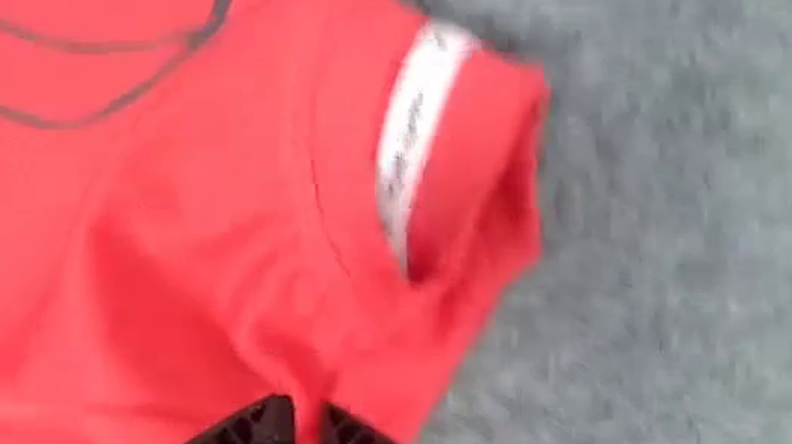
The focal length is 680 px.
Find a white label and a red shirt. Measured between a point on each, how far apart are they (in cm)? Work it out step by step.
White label: at (417, 126), depth ≈ 15.1 cm
Red shirt: at (145, 245), depth ≈ 16.9 cm
Offset in the image plane ≈ 7.0 cm
Depth offset = 16.9 - 15.1 = 1.8 cm
Straight-line distance = √(offset in the image plane² + depth offset²) = √(7.0² + 1.8²) = 7.2 cm
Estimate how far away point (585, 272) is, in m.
0.194
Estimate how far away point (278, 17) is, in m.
0.159
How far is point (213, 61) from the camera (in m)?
0.165
